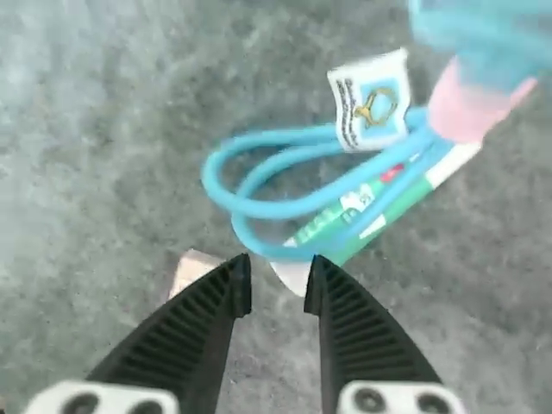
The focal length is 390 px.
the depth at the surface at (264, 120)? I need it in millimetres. Looks like 148 millimetres.
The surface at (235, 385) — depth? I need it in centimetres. Maybe 15.7 centimetres.
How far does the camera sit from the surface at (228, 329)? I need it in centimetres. Depth: 11.4 centimetres.
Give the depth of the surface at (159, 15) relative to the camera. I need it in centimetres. Close to 14.9 centimetres.
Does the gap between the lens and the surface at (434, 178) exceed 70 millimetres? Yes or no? Yes.
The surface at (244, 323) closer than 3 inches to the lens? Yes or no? No.
